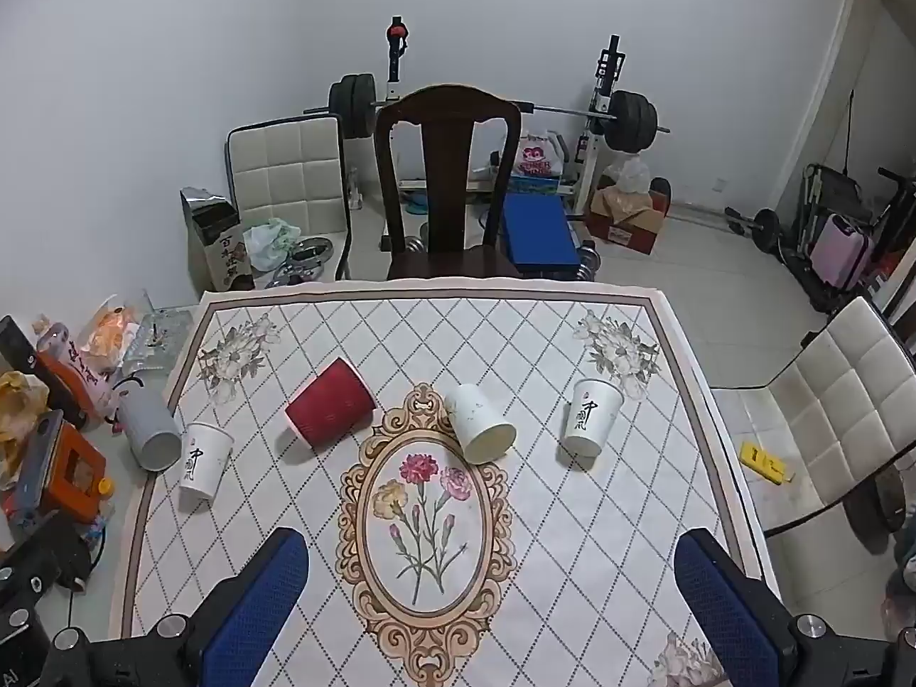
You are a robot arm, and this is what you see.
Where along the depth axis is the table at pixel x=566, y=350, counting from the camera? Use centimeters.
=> Roughly 70.3 centimeters.
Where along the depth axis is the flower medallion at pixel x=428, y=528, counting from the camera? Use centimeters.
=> Roughly 51.5 centimeters.
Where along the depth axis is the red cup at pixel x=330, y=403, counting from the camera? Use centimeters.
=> Roughly 52.8 centimeters.
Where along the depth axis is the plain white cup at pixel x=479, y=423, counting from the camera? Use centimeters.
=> Roughly 52.9 centimeters.
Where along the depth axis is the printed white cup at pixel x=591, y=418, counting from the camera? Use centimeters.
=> Roughly 55.9 centimeters.
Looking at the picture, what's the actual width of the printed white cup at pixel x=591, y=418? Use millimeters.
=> Approximately 59 millimeters.
